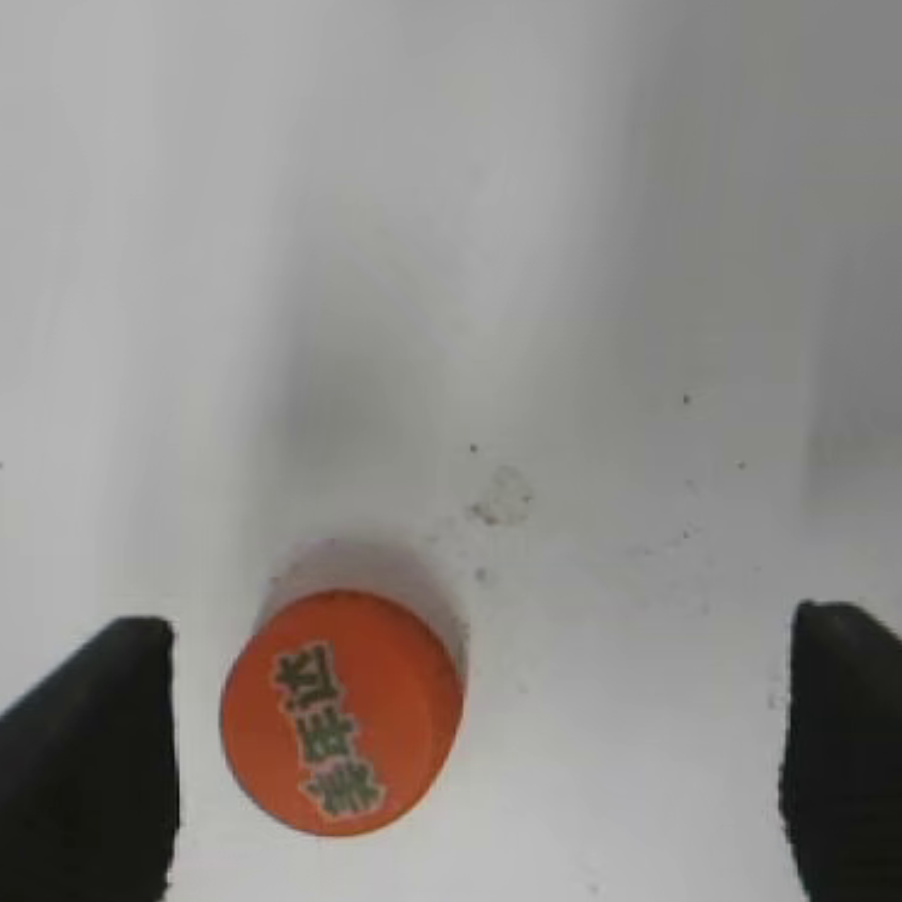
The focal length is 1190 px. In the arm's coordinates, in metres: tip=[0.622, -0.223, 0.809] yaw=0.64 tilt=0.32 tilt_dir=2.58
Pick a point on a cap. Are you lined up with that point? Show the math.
Cap: at (340, 714)
Going straight down, the gripper lands at: (509, 619)
Offset right in the picture ≈ -0.021 m
Offset up in the picture ≈ -0.011 m
Picture right, in the arm's axes = (cos(yaw), sin(yaw)) = (cos(0.64), sin(0.64)) = (0.802, 0.597)
Picture up, in the arm's axes = (-sin(yaw), cos(yaw)) = (-0.597, 0.802)
Move = offset right × picture right + offset up × picture up = -0.021 × (0.802, 0.597) + (-0.011) × (-0.597, 0.802) = (-0.010, -0.021) m
Goal = tip + move = (0.622, -0.223) + (-0.010, -0.021) = (0.612, -0.244) m
Distance to move = √((-0.010)² + (-0.021)²) = 0.023 m
Lined up (within 0.02 m)? 0.023 ≥ 0.02, so no
